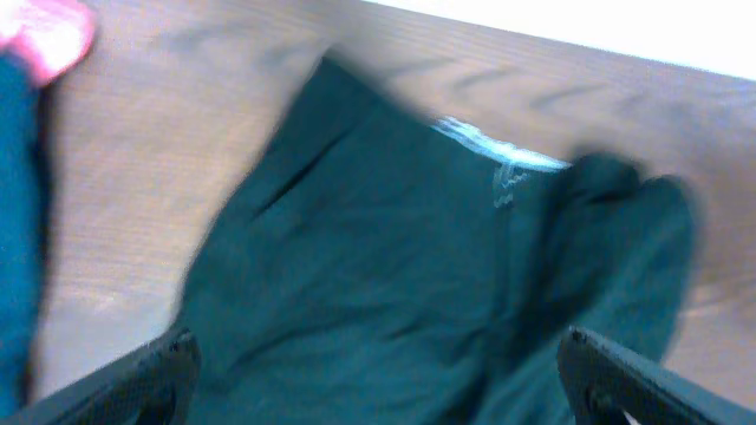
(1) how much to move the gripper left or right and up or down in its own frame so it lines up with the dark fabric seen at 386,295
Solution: 0.5 cm right; 16.6 cm down
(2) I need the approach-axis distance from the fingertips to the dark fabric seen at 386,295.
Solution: 23.2 cm
